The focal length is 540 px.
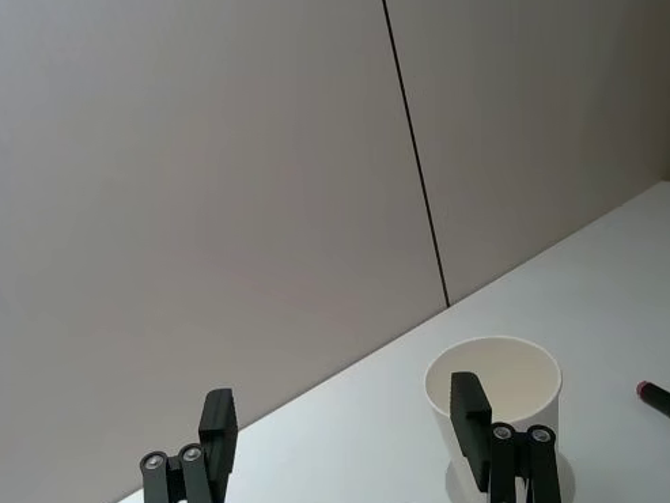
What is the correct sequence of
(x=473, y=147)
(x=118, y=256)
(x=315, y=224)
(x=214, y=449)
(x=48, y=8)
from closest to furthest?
(x=214, y=449) → (x=48, y=8) → (x=118, y=256) → (x=315, y=224) → (x=473, y=147)

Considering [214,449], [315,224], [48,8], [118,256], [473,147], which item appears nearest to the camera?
[214,449]

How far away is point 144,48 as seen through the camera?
0.415 meters

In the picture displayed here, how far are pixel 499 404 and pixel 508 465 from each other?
9.59 inches

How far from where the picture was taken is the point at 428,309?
0.633 metres

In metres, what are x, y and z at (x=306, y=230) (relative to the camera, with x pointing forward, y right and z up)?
(0.528, -0.028, 0.021)

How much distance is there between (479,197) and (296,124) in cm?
25.2

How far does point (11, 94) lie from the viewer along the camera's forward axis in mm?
377

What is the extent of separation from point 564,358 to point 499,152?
245 mm

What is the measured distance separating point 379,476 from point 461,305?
10.03 inches

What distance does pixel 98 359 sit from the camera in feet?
1.497

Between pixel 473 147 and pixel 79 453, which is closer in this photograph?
pixel 79 453

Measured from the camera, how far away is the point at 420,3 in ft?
1.740

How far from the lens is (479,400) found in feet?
0.611

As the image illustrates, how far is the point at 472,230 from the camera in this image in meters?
0.639

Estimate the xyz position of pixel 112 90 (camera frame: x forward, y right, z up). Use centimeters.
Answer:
(41.0, -17.6, 12.7)

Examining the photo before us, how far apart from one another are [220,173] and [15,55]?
7.05 inches

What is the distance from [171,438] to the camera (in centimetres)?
50.9

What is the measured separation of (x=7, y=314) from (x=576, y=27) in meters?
0.684

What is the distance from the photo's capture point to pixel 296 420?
1.749 feet

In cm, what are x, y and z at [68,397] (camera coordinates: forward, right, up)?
(45.2, -22.5, -12.3)

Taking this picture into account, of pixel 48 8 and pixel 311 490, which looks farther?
pixel 311 490
